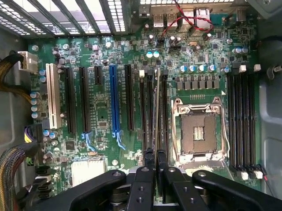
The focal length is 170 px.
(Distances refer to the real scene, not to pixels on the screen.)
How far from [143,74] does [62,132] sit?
0.140 m

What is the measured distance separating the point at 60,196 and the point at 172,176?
0.200 ft

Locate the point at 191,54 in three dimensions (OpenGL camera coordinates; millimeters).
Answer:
(72, 76, -245)

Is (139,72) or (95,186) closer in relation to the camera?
(95,186)

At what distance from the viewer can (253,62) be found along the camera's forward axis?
249 millimetres

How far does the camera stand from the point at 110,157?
0.247m

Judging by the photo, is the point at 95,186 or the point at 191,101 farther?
the point at 191,101

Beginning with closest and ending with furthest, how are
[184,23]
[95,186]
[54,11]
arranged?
[95,186] < [54,11] < [184,23]

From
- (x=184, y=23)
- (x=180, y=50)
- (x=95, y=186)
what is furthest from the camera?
(x=180, y=50)

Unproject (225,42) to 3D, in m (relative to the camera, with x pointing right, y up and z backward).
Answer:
(0.122, 0.094, -0.246)

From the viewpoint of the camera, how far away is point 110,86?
0.769ft

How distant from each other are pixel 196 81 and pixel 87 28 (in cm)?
16.1

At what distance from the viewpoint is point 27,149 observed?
0.576 feet

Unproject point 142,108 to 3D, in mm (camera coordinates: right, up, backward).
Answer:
(3, -1, -244)

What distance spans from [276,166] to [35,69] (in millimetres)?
347

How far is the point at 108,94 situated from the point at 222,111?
0.162 m

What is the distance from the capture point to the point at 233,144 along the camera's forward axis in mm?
248

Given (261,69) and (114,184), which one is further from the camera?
(261,69)

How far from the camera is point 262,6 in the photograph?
18.9 centimetres

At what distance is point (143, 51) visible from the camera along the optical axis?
9.57 inches

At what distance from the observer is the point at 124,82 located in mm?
243

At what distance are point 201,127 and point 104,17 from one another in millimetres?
190

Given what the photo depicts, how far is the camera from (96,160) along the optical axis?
244mm
